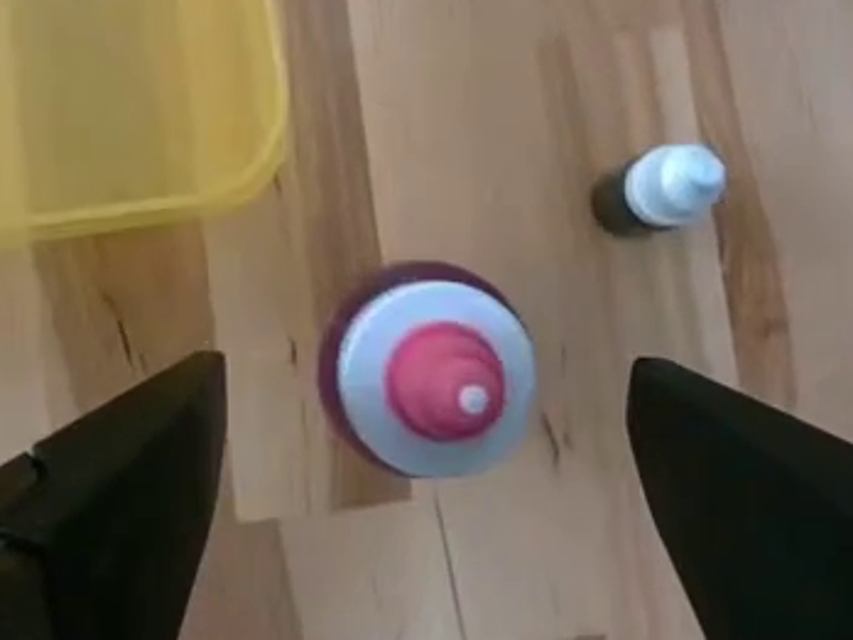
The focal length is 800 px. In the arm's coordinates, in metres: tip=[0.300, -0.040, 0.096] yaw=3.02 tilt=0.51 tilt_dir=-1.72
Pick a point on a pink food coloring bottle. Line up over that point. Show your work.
Pink food coloring bottle: at (425, 373)
Spot straight below the gripper: (444, 399)
Error right in the picture ≈ -0.002 m
Error up in the picture ≈ 0.004 m
Picture right, in the arm's axes = (cos(yaw), sin(yaw)) = (cos(3.02), sin(3.02)) = (-0.993, 0.121)
Picture up, in the arm's axes = (-sin(yaw), cos(yaw)) = (-0.121, -0.993)
Move = error right * picture right + error up * picture up = -0.002 * (-0.993, 0.121) + 0.004 * (-0.121, -0.993) = (0.002, -0.004) m
Goal = tip + move = (0.300, -0.040) + (0.002, -0.004) = (0.302, -0.044) m
Distance to move = sqrt(0.002^2 + (-0.004)^2) = 0.004 m
Lined up to begin with (within 0.02 m)? 0.004 < 0.02, so yes
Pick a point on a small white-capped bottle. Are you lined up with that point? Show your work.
Small white-capped bottle: at (658, 192)
Spot straight below the gripper: (444, 399)
Error right in the picture ≈ 0.052 m
Error up in the picture ≈ 0.044 m
Picture right, in the arm's axes = (cos(yaw), sin(yaw)) = (cos(3.02), sin(3.02)) = (-0.993, 0.121)
Picture up, in the arm's axes = (-sin(yaw), cos(yaw)) = (-0.121, -0.993)
Move = error right * picture right + error up * picture up = 0.052 * (-0.993, 0.121) + 0.044 * (-0.121, -0.993) = (-0.057, -0.037) m
Goal = tip + move = (0.300, -0.040) + (-0.057, -0.037) = (0.243, -0.077) m
Distance to move = sqrt((-0.057)^2 + (-0.037)^2) = 0.068 m
Lined up (within 0.02 m)? 0.068 >= 0.02, so no
